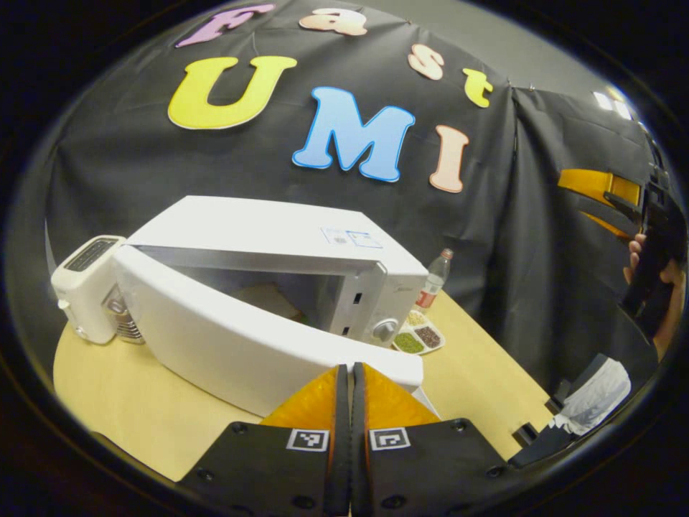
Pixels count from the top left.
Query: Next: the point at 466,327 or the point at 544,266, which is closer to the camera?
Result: point at 466,327
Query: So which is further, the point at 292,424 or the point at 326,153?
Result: point at 326,153
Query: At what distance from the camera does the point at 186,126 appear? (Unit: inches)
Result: 15.8
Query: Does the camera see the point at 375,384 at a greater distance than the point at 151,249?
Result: No
